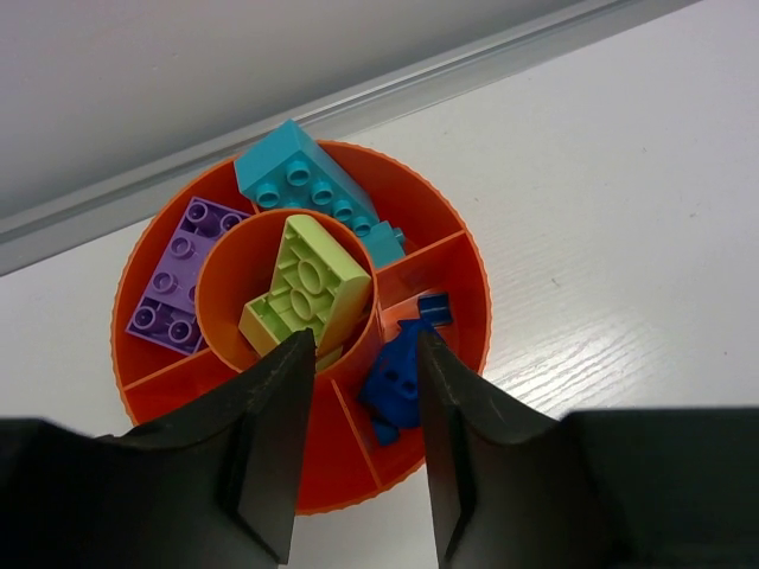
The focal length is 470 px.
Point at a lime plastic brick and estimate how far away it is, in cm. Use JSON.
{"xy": [320, 289], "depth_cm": 15.9}
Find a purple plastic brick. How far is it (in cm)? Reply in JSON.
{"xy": [164, 320], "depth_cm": 18.7}
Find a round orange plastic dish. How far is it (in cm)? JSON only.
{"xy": [349, 468], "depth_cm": 17.4}
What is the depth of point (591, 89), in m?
0.32
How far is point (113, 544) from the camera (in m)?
0.05
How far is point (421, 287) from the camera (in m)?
0.24
